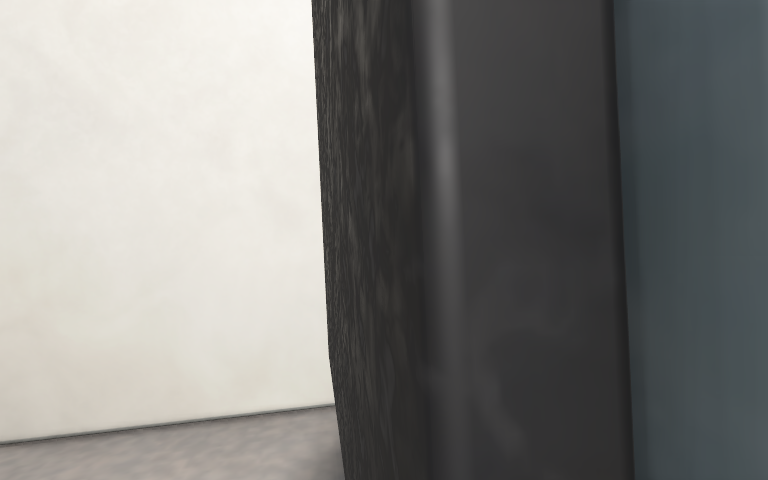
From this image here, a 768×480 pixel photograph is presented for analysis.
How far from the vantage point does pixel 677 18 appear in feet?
0.31

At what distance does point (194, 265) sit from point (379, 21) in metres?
1.38

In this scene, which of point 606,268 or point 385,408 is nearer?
point 606,268

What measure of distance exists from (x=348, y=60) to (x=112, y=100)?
1.41m

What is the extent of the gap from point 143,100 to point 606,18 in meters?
1.54

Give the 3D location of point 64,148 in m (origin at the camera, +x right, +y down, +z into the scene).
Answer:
(-1.014, -0.290, 1.293)

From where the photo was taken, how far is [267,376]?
139.6 centimetres

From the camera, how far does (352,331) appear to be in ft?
1.05

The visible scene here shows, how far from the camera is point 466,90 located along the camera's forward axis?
10.1cm

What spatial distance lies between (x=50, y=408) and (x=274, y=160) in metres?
1.06

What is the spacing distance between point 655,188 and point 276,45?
1.52m

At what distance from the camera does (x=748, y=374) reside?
8.4 cm

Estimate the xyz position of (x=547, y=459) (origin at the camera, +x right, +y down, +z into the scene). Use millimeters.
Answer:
(42, 56, 104)

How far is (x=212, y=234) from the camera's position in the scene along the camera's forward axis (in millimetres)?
1368

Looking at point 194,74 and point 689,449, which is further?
point 194,74

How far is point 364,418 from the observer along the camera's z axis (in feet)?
0.86

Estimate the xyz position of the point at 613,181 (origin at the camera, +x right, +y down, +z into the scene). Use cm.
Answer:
(6.1, -1.6, 10.8)

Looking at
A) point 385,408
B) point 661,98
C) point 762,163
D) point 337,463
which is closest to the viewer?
point 762,163

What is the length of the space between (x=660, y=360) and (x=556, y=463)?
0.04 m

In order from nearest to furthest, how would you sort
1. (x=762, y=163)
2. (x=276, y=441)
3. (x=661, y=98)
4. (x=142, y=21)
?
(x=762, y=163) < (x=661, y=98) < (x=276, y=441) < (x=142, y=21)

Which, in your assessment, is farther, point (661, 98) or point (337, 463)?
point (337, 463)

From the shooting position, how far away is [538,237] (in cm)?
10.4

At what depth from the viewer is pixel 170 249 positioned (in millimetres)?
1345
